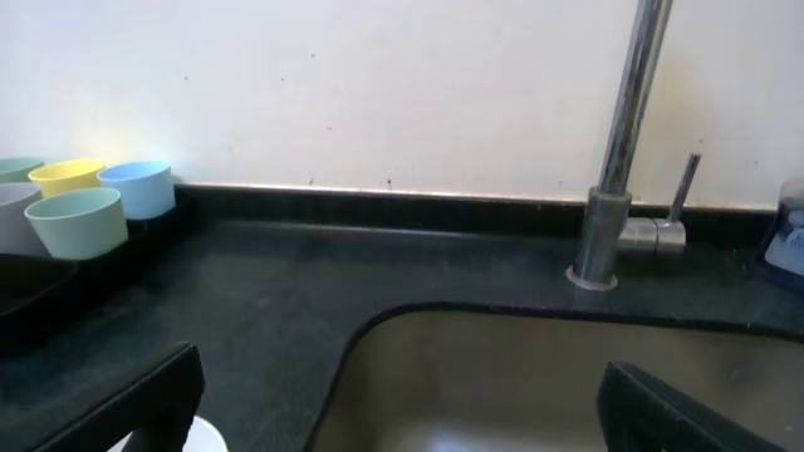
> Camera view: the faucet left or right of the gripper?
right
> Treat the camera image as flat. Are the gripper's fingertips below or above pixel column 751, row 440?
Above.
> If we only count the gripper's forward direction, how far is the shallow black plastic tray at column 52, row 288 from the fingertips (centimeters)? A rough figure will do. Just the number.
20
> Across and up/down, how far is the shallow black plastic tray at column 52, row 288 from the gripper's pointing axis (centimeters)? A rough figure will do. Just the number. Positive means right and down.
(-30, 13)
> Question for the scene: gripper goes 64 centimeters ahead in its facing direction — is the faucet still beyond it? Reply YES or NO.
NO.
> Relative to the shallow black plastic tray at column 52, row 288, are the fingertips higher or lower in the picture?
Lower.
